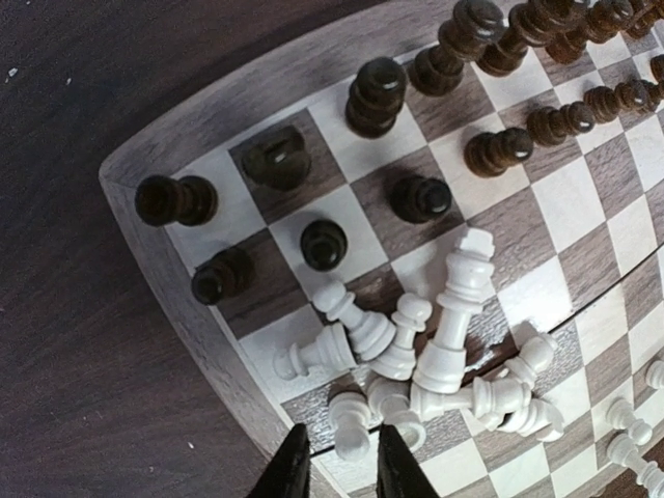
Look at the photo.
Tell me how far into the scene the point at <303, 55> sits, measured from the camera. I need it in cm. 10.7
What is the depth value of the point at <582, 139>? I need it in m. 0.113
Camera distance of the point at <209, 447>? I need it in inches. 6.2
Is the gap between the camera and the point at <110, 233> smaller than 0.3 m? yes
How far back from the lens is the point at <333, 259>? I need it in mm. 92
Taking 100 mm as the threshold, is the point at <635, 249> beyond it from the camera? yes
